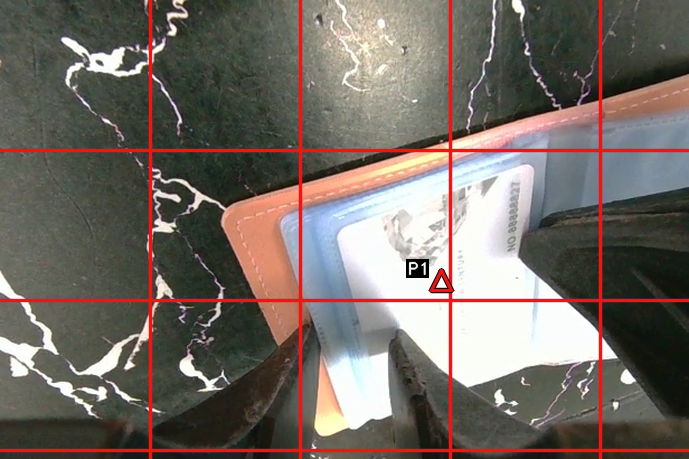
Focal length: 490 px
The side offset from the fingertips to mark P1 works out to 1.0 inches right.
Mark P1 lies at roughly 5.5 inches from the camera.
